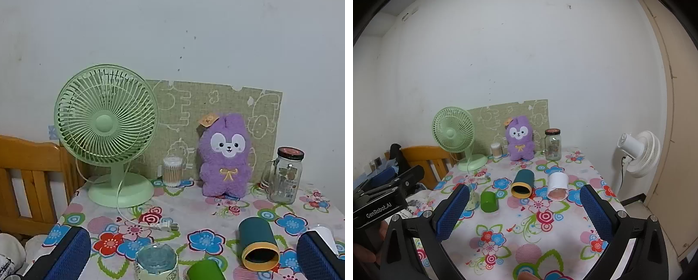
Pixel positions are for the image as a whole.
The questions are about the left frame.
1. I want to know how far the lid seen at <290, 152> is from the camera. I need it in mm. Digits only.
575
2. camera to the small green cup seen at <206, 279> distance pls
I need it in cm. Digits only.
30.4
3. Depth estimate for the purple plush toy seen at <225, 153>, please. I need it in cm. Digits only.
61.8
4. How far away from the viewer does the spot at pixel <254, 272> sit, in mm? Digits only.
366
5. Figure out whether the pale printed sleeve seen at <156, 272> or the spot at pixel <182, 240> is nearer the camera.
pale printed sleeve seen at <156, 272>
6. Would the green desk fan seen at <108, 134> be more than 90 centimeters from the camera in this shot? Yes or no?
no
